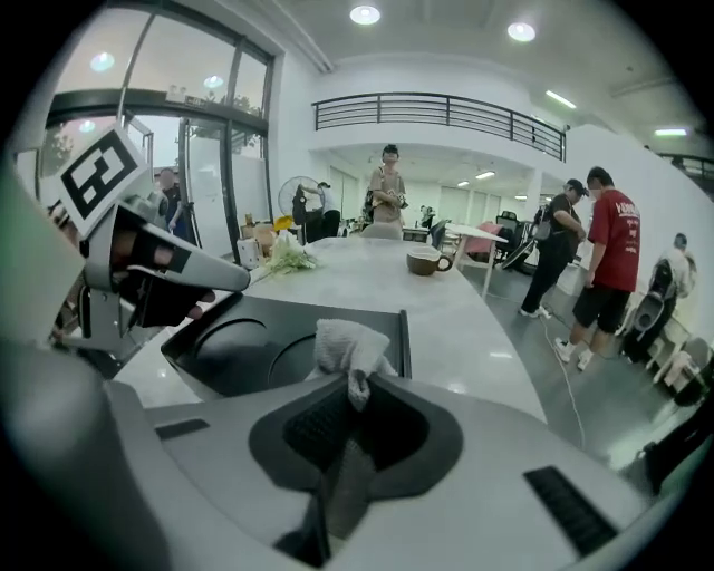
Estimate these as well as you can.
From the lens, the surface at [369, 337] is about 10.7 centimetres away.
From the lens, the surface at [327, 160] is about 381.6 centimetres away.
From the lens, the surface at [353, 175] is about 471.7 centimetres away.
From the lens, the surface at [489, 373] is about 18.5 centimetres away.
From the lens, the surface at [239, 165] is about 199.3 centimetres away.
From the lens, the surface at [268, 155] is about 241.8 centimetres away.
